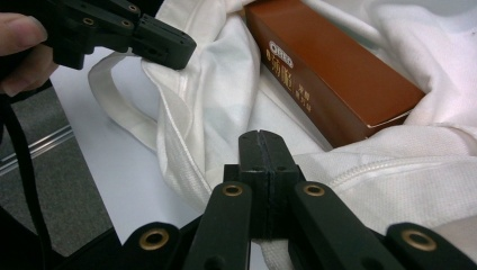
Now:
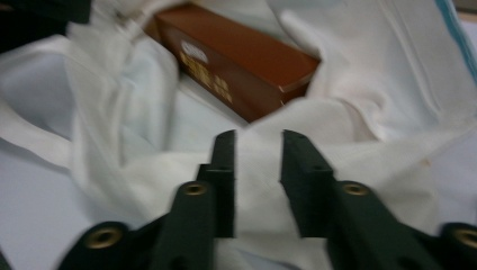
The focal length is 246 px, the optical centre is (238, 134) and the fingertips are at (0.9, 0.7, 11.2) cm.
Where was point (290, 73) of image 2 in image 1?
[382, 111]
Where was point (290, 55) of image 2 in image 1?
[388, 81]
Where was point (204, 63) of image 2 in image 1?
[288, 66]
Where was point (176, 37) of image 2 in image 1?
[263, 31]
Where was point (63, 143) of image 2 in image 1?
[155, 129]
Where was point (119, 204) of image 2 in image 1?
[192, 199]
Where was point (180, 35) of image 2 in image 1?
[268, 34]
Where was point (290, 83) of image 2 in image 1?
[380, 123]
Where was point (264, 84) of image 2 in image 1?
[352, 112]
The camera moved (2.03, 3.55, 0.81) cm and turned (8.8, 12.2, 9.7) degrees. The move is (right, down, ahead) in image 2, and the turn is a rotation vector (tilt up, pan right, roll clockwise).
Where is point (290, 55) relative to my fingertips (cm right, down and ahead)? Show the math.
Match in image 1: (388, 81)
Lens distortion: small
Without the rotation = (388, 81) rotated by (-8.8, -12.2, -9.7) degrees = (314, 105)
Shift in y = 105 - 55 = 50 px
Pixels from centre = 105 - 134 = -29 px
Depth = (focal length · move down - pixels from centre · move ahead) / shift = (246 · 3.55 - (-29) · 0.81) / 50 = (873.3 - (-23.49)) / 50 = 896.79 / 50 = 17.9 cm
Right of the camera = (x - centre x) · depth / focal length = (290 - 238) · 17.9 / 246 = 3.8 cm
Down from the camera = (y - centre y) · depth / focal length = (55 - 134) · 17.9 / 246 = -5.7 cm
From the fingertips = (right, down, depth) - fingertips = (3.8, -5.7, 17.9) - (0.9, 0.7, 11.2) = (2.9, -6.4, 6.7) cm
Between the fingers? no
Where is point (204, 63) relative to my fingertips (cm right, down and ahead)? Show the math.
Match in image 1: (288, 66)
Lens distortion: small
Without the rotation = (288, 66) rotated by (-8.8, -12.2, -9.7) degrees = (226, 103)
Shift in y = 103 - 63 = 40 px
Pixels from centre = 103 - 134 = -31 px
Depth = (focal length · move down - pixels from centre · move ahead) / shift = (246 · 3.55 - (-31) · 0.81) / 40 = (873.3 - (-25.11)) / 40 = 898.41 / 40 = 22.5 cm
Right of the camera = (x - centre x) · depth / focal length = (204 - 238) · 22.5 / 246 = -3.1 cm
Down from the camera = (y - centre y) · depth / focal length = (63 - 134) · 22.5 / 246 = -6.5 cm
From the fingertips = (right, down, depth) - fingertips = (-3.1, -6.5, 22.5) - (0.9, 0.7, 11.2) = (-4.0, -7.2, 11.3) cm
Between the fingers? no
